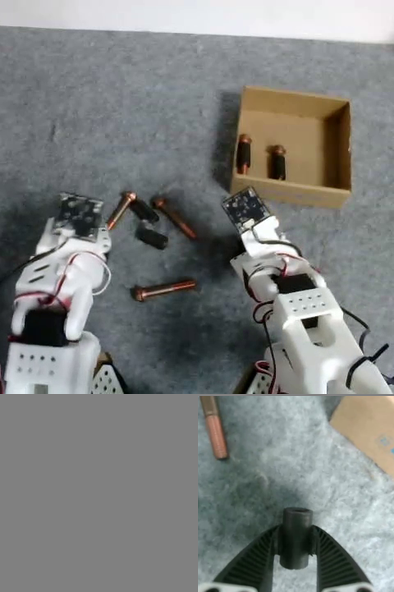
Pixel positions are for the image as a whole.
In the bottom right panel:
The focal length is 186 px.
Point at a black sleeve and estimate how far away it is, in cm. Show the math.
Position in the image: (297, 518)
Opposite edges: (296, 507), (296, 569)
Span in pixels = 569 − 507 = 62 px
True span ≈ 3.6 cm
Depth = focal length × true span ÷ span in pixels = 186 × 3.6 ÷ 62 = 10.8 cm
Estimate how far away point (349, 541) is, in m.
0.132
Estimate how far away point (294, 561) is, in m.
0.109
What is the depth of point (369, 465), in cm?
14.1
